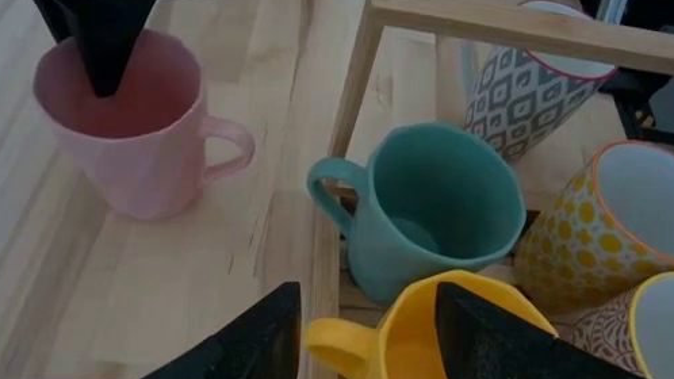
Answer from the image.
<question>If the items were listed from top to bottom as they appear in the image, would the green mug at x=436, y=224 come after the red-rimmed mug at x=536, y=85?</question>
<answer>Yes.</answer>
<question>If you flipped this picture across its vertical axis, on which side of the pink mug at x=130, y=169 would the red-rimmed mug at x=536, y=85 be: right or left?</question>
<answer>Left.</answer>
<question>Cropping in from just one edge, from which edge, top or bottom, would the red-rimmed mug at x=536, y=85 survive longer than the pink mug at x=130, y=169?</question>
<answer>Bottom.</answer>
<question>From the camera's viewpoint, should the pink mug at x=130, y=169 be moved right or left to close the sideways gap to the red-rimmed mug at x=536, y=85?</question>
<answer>Right.</answer>
